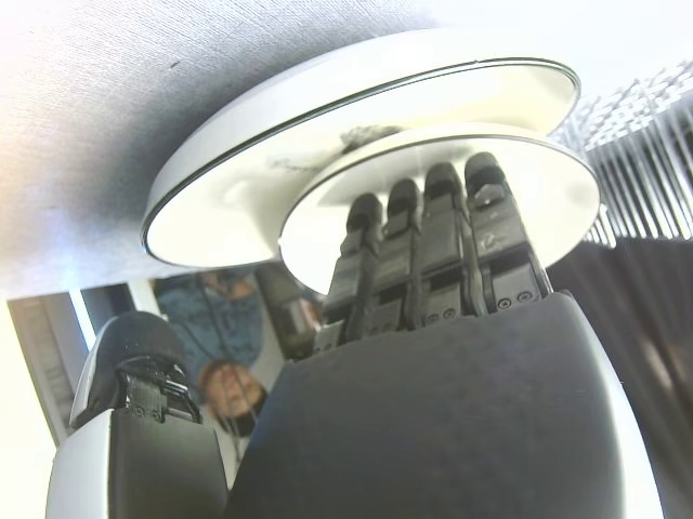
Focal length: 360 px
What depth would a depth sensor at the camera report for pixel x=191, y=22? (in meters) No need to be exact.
0.08
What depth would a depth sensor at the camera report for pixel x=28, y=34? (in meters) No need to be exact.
0.07
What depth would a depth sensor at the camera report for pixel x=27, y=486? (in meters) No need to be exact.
0.36
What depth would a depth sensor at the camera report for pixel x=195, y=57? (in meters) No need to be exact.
0.09
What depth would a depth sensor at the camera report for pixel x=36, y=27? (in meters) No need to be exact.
0.07
